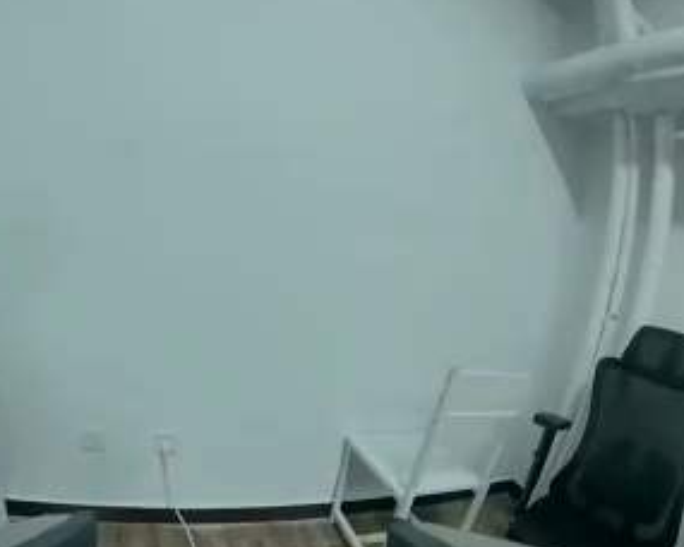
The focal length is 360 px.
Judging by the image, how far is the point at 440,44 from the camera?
1418mm

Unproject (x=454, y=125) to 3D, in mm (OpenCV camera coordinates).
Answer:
(458, -586, 1461)

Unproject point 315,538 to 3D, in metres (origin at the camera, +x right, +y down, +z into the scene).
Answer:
(-0.056, 1.048, 1.214)

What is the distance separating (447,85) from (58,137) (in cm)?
140.1

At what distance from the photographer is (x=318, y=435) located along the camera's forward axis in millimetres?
1300

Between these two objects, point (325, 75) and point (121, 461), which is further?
point (325, 75)

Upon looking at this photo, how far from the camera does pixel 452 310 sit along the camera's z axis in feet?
4.993

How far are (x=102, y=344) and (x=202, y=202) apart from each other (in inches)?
21.64

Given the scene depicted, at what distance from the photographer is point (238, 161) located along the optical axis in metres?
1.099

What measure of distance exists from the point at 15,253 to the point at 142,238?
403 mm

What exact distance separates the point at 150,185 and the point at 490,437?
52.30 inches

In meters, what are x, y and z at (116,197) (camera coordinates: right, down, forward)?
(-0.649, -0.250, 0.939)

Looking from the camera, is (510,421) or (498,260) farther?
(498,260)

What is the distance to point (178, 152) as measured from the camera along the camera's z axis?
3.332 feet

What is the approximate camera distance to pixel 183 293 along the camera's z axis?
1.046m

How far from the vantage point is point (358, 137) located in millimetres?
1276

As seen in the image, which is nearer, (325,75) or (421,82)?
(325,75)

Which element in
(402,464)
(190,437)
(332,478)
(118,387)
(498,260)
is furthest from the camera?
(498,260)

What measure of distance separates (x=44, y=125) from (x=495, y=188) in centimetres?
167.7

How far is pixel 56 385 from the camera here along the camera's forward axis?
0.869 metres

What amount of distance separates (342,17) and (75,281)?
127.6 cm

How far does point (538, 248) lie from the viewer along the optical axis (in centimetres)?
173.9

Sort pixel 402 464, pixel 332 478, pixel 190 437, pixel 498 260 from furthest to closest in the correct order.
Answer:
1. pixel 498 260
2. pixel 332 478
3. pixel 402 464
4. pixel 190 437
